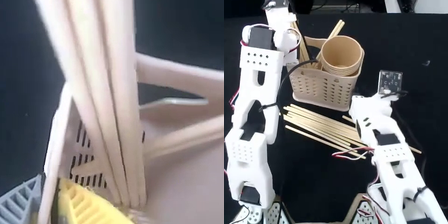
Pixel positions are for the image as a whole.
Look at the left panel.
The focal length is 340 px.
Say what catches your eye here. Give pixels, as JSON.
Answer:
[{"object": "basket", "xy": [190, 197]}]

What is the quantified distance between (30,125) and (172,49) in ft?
0.398

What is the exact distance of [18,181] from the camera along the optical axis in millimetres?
243

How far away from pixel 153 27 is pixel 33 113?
111 millimetres

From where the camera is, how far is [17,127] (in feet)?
0.791

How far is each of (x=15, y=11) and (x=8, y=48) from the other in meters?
0.026

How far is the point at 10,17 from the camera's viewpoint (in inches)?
9.39

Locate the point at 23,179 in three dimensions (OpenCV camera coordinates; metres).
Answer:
(-0.065, 0.050, 0.243)

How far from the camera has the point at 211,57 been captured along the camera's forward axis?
271 millimetres

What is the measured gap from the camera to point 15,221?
0.328 feet

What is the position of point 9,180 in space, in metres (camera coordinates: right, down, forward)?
(-0.074, 0.050, 0.242)

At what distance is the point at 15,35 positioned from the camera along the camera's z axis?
0.239 metres

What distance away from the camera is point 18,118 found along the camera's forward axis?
0.791ft

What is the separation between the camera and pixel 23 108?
0.242 m

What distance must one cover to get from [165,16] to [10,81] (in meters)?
0.125
